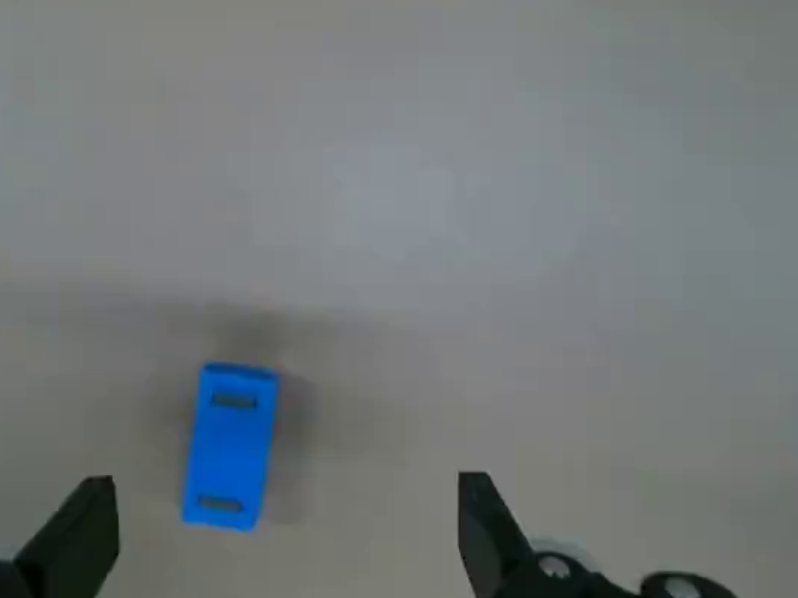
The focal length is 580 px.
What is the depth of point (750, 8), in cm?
40.8
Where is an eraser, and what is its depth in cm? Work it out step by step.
Pixel: (230, 442)
Endpoints: (219, 527), (241, 364)
Apparent span = √((241 − 219)² + (527 − 364)²) = 164 px
Real span ≈ 11.3 cm
Distance = focal length × real span ÷ apparent span = 580 × 11.3 ÷ 164 = 40.0 cm
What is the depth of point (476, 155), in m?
0.416
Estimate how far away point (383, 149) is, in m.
0.417
